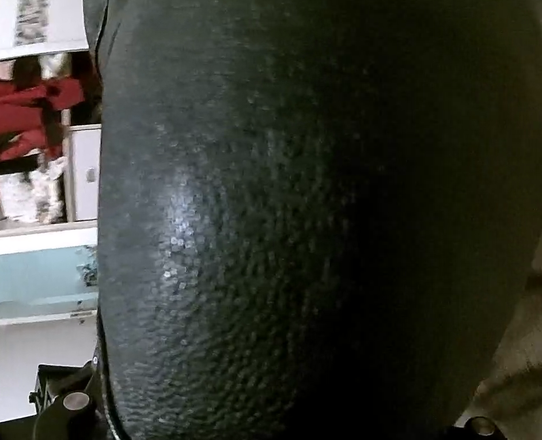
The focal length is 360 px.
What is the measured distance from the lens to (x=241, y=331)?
1.99 inches

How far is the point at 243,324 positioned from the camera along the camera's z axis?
51 mm

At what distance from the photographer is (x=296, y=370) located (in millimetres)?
58

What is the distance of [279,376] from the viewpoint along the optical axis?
58 millimetres

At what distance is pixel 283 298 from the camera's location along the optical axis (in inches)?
2.00

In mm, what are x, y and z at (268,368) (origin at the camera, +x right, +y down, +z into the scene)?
(0, 26, 58)

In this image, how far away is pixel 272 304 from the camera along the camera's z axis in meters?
0.051

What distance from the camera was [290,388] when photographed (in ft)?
0.191

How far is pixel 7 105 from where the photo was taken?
5.030 ft

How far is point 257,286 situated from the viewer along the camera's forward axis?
0.050 meters
